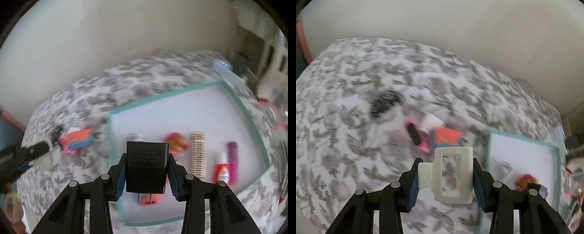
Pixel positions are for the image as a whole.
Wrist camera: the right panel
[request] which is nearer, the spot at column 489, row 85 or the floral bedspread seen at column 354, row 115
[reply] floral bedspread seen at column 354, row 115
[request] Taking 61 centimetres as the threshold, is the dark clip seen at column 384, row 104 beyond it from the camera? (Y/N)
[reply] N
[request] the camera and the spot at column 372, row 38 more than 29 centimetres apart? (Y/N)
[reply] Y
